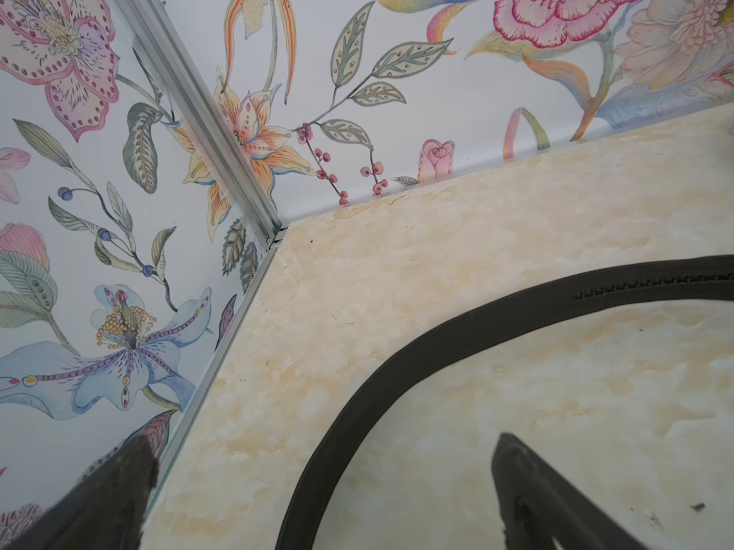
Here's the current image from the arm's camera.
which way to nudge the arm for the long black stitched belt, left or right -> right
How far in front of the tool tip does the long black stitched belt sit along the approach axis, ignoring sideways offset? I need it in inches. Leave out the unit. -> 5.2
